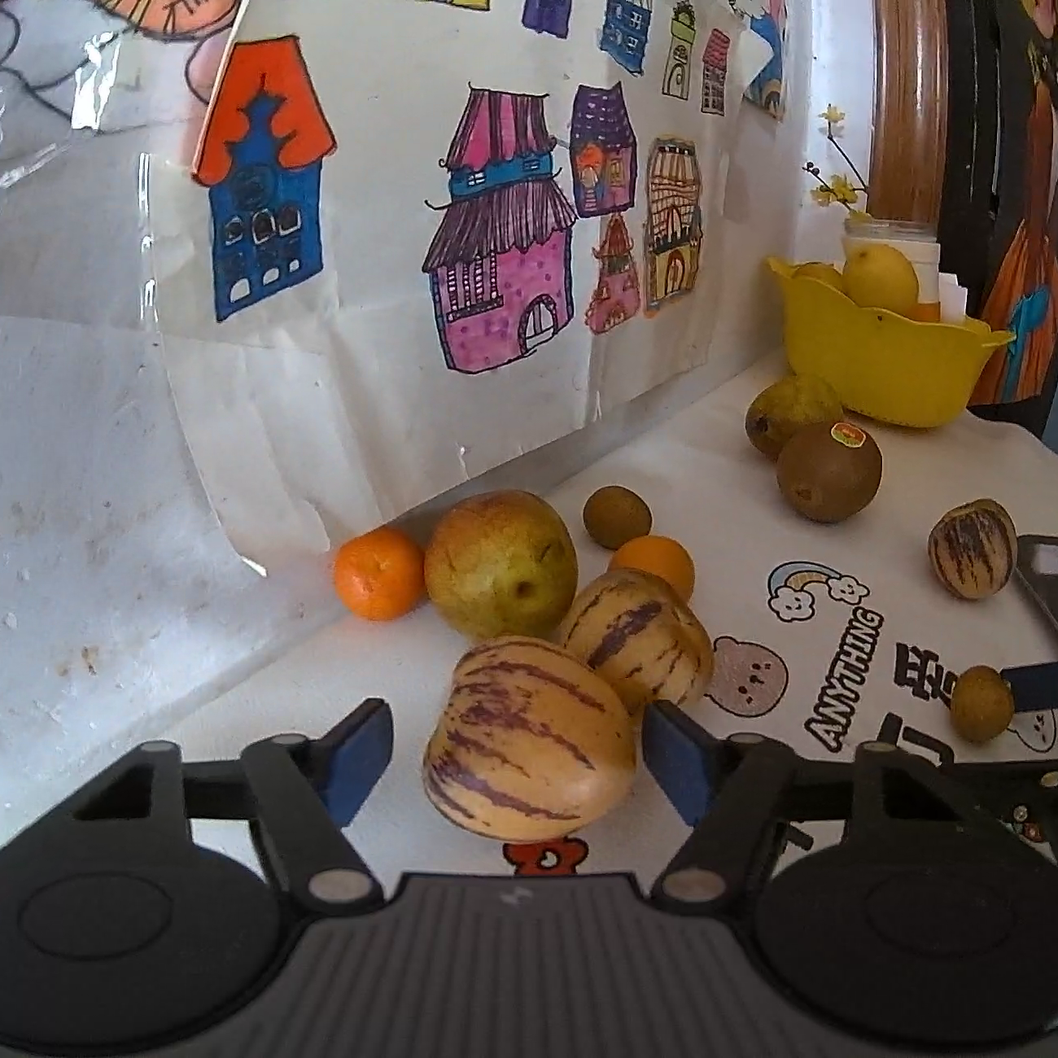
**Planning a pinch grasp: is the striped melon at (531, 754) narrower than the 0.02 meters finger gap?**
No

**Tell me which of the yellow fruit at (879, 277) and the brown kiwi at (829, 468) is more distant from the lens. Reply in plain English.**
When the yellow fruit at (879, 277) and the brown kiwi at (829, 468) are compared by camera distance, the farther is the yellow fruit.

